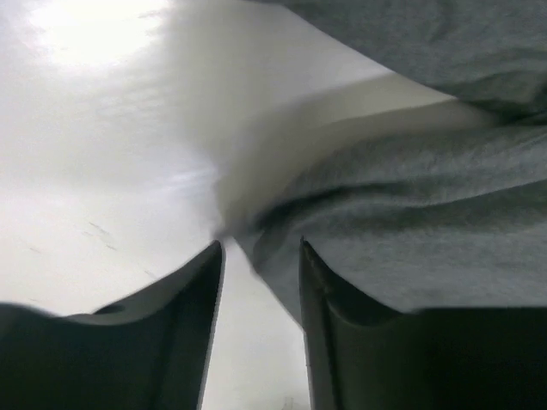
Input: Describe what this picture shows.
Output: A gripper with two dark fingers is positioned over the corner of a wrinkled grey cloth lying on a glossy white surface.
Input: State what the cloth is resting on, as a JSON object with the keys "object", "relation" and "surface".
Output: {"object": "grey cloth", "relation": "on", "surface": "shiny white surface"}
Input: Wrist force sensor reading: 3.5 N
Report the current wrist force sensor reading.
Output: 3.5 N
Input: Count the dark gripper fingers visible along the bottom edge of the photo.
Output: There are two gripper fingers.
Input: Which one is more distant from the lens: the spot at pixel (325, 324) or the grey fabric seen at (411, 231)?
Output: The grey fabric seen at (411, 231).
